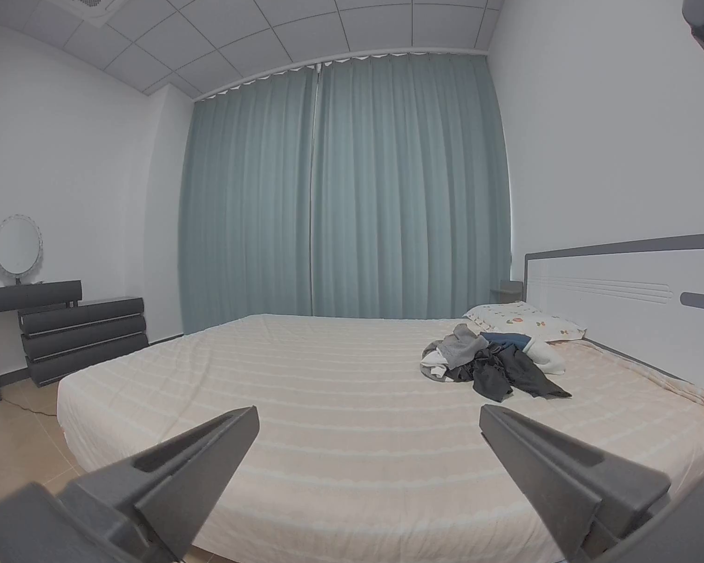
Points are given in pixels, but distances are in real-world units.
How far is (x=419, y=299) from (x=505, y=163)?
4.585 ft

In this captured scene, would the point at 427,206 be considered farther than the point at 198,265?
No

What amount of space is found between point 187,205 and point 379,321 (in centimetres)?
245.0

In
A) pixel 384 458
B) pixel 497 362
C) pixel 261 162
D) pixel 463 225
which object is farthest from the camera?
pixel 261 162

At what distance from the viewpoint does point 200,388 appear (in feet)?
1.977

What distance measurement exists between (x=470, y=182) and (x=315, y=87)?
5.772ft

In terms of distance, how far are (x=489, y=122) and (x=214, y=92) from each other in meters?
3.042

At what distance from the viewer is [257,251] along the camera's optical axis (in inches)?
86.84

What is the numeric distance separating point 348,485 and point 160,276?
281.7cm

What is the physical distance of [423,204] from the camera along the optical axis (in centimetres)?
188.2

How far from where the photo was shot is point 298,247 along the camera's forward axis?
83.28 inches

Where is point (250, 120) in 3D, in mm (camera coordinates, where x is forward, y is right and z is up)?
(2180, -1079, 1695)

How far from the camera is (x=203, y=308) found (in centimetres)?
238.8

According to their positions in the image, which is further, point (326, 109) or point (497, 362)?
point (326, 109)

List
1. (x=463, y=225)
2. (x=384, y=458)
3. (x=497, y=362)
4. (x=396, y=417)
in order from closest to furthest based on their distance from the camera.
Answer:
(x=384, y=458) → (x=396, y=417) → (x=497, y=362) → (x=463, y=225)

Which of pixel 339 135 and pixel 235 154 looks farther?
pixel 235 154

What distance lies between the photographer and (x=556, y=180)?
105.6cm

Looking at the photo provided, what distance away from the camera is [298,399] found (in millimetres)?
587

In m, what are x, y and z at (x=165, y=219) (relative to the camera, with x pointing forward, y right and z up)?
(2.231, -2.037, 0.688)

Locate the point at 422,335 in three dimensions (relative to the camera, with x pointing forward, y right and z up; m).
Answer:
(1.204, 0.366, -0.278)

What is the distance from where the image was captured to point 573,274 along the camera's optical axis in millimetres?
923

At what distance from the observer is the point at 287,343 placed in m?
1.065

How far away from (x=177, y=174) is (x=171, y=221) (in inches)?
22.08
